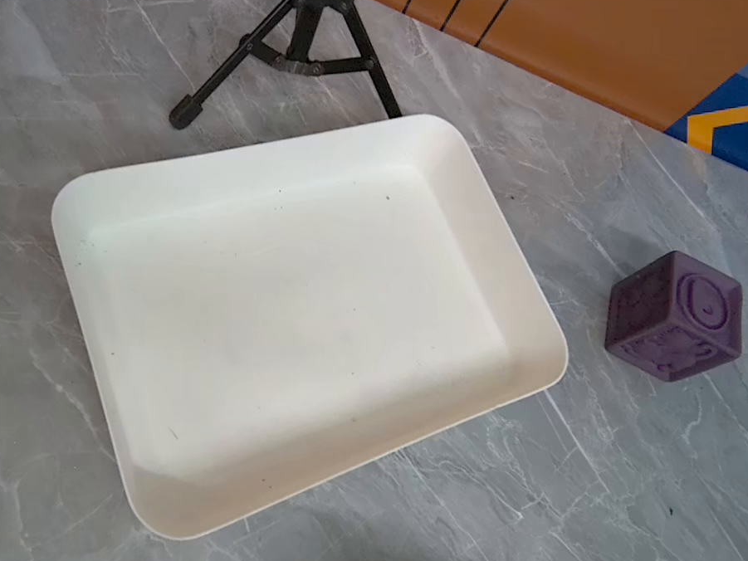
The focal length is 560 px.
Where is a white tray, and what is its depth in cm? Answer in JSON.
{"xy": [309, 300], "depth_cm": 35.6}
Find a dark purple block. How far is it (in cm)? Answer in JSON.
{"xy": [674, 324], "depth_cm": 36.0}
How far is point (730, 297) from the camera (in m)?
0.38
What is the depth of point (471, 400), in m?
0.36
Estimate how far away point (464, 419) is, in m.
0.33
